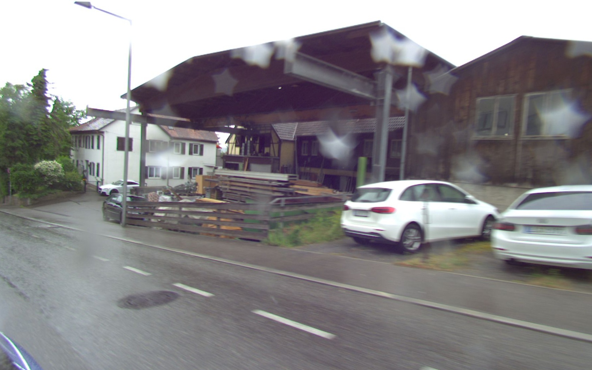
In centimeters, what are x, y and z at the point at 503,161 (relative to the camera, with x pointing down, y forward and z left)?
(-65, 999, -599)

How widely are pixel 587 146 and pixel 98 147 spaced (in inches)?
1424

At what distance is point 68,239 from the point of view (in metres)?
11.3

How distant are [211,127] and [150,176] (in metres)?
13.4

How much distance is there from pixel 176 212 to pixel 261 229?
16.6 feet

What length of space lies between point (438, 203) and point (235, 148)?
30447 mm

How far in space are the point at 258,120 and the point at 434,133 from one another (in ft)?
48.7

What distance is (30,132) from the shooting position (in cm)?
3273

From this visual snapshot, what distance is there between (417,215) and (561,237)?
2.68m

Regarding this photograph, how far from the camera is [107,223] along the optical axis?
17.5m

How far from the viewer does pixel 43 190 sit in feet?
101

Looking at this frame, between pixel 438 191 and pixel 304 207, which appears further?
pixel 304 207

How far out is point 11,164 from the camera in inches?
1313

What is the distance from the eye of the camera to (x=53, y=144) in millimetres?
34670

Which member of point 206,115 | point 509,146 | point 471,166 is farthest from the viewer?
point 206,115

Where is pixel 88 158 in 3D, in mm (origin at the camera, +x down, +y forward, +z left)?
(-2734, 36344, 21472)

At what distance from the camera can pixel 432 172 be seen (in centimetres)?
1168

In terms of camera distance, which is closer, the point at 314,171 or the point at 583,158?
the point at 583,158

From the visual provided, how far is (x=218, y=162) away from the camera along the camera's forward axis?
4203cm

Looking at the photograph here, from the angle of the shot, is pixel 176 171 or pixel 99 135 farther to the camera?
pixel 176 171

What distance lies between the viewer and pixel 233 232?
11638mm

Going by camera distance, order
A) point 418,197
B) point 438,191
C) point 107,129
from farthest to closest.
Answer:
point 107,129, point 438,191, point 418,197

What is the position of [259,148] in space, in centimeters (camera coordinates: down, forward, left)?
(-347, 3396, 348)
